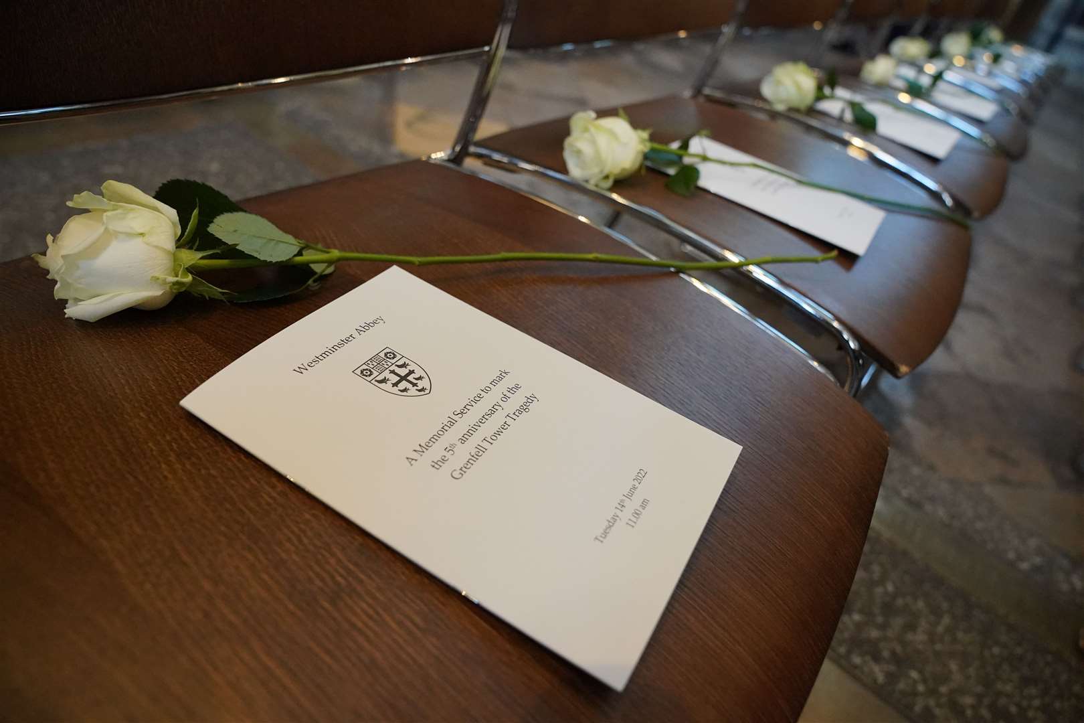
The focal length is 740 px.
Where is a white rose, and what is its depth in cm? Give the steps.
Pixel: (113, 253)
Edges: (64, 310), (164, 204)
Size in the image = sqrt((164 - 64)**2 + (310 - 204)**2) = 146 px
True size ~ 6.1 cm
Distance from the camera = focal length * true size / size in the image = 740 * 6.1 / 146 = 30.9 cm
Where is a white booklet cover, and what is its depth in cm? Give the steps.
Pixel: (484, 458)
Edges: (259, 346), (684, 563)
Size in the image = sqrt((684 - 259)**2 + (563 - 346)**2) = 477 px
True size ~ 19.6 cm
Distance from the camera = focal length * true size / size in the image = 740 * 19.6 / 477 = 30.4 cm
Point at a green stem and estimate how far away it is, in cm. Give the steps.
Pixel: (513, 256)
Edges: (188, 267), (832, 256)
Size in the image = sqrt((832 - 188)**2 + (267 - 256)**2) = 644 px
True size ~ 36.0 cm
Distance from the camera = focal length * true size / size in the image = 740 * 36.0 / 644 = 41.4 cm
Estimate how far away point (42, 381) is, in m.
0.300
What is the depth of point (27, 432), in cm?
28.1
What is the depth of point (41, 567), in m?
0.248
